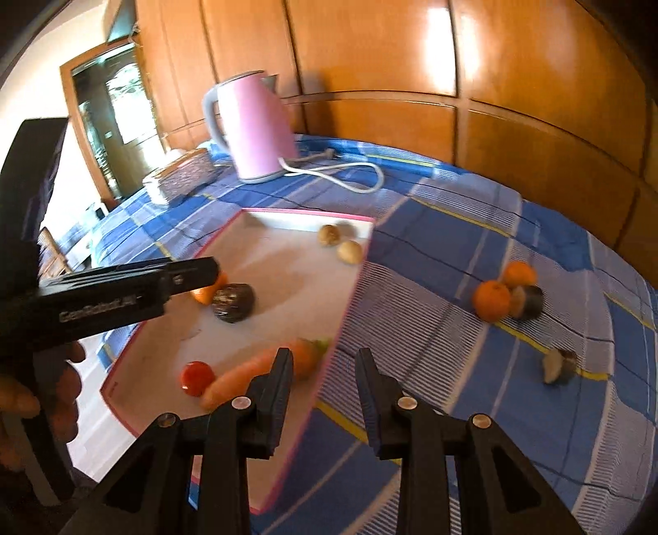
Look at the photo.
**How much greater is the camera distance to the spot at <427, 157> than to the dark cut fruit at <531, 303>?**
0.246 m

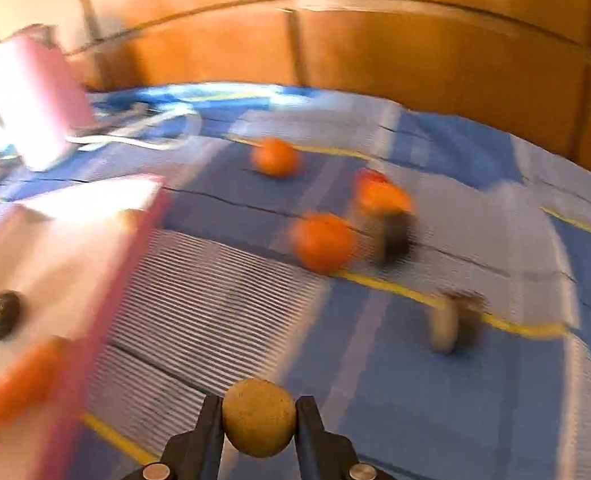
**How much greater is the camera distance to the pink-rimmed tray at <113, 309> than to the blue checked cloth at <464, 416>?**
0.052 m

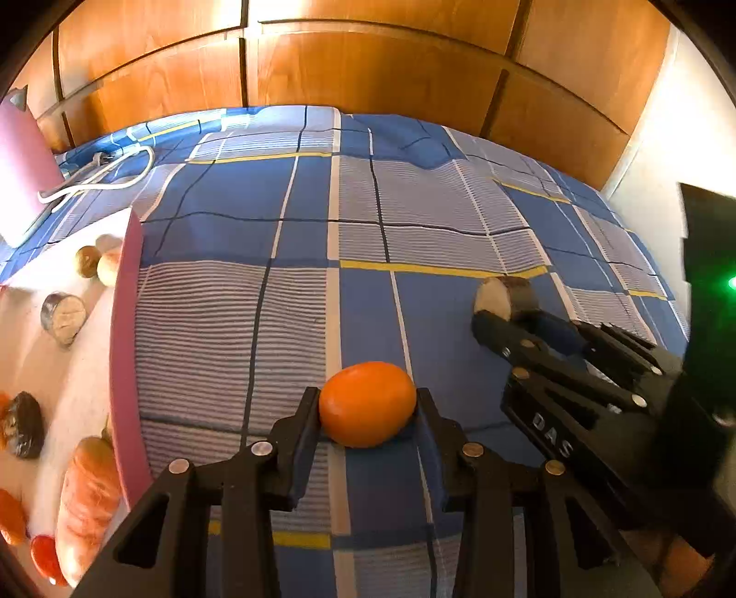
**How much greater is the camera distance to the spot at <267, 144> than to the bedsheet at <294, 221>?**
0.057 m

